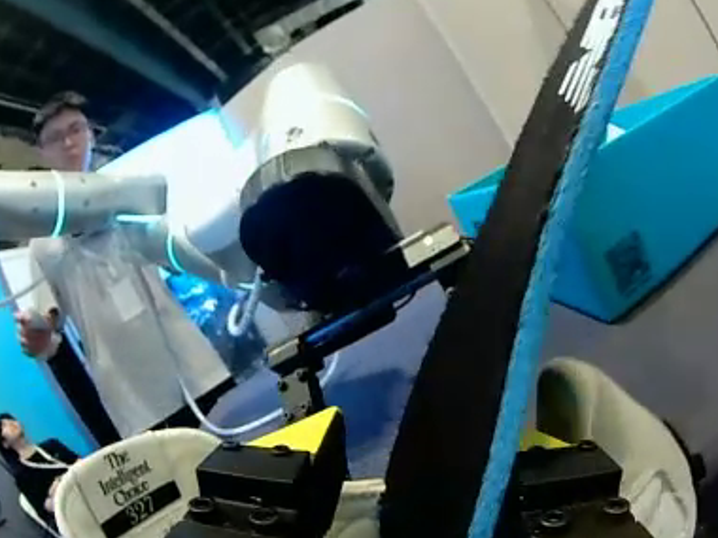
depth from camera for the white shoe near (611, 427)
(A) 5 centimeters
(B) 16 centimeters
(C) 9 centimeters

C

If you measured from the camera, would the spot at pixel (84, 329) or the spot at pixel (666, 369) be closer?
(A) the spot at pixel (84, 329)
(B) the spot at pixel (666, 369)

B

Depth of the spot at pixel (437, 25) from the viewer?
(A) 264 centimeters
(B) 156 centimeters
(C) 447 centimeters

B

What distance separates the spot at pixel (662, 391) from the camera?
(A) 19 centimeters
(B) 34 centimeters

A

I'm trying to tell which is farther from the camera, the spot at pixel (269, 38) or the spot at pixel (494, 17).
(A) the spot at pixel (494, 17)
(B) the spot at pixel (269, 38)

B

Work out how far the spot at pixel (632, 327) is from the camera's viewpoint.
(A) 234 centimeters
(B) 27 centimeters
(C) 55 centimeters
(D) 113 centimeters

B

